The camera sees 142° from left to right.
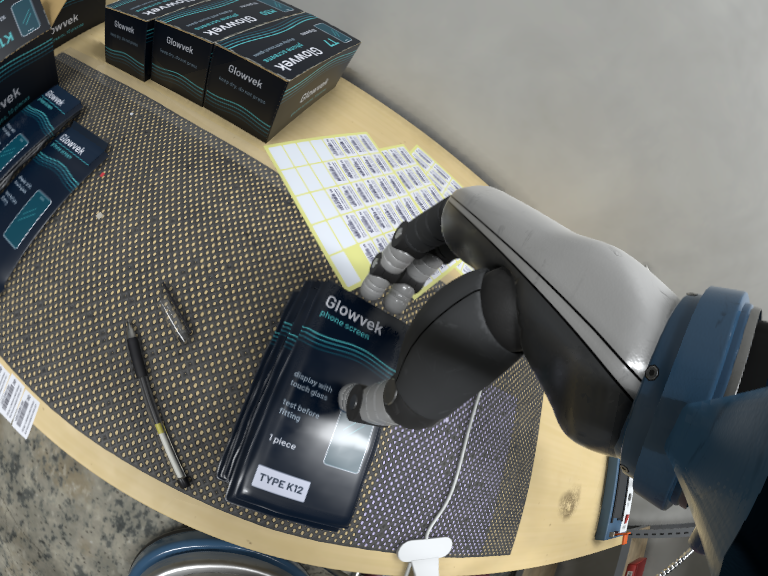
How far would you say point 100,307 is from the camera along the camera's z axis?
183mm

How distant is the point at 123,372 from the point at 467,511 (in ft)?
1.236

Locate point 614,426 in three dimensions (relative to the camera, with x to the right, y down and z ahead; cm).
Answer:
(6.1, 3.6, 6.0)

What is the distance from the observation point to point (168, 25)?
0.197 m

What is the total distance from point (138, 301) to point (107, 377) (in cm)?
7.0

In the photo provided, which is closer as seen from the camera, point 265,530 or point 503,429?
point 265,530

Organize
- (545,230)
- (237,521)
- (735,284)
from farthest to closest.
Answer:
1. (735,284)
2. (237,521)
3. (545,230)

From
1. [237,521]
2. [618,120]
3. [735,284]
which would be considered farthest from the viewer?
[735,284]

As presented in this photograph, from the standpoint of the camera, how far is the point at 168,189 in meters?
0.246

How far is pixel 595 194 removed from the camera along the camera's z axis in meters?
0.483

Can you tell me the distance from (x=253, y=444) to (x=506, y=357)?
0.562ft

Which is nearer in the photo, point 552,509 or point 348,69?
point 552,509

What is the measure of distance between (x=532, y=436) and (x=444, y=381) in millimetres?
380

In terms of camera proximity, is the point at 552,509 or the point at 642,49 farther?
the point at 552,509

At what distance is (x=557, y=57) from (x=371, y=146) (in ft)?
1.063

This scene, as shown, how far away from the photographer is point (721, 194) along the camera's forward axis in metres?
0.328

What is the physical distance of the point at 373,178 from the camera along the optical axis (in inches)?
15.41

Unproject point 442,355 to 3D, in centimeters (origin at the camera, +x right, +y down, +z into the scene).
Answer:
(2.1, 2.4, 10.8)

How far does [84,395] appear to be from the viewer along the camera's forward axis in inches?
6.03

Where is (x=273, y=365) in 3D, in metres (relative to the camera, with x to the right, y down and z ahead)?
(-0.086, 0.060, 0.226)

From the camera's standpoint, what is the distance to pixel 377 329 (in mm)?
254

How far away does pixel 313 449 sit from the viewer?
0.193 m

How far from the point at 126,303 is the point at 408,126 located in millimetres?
483
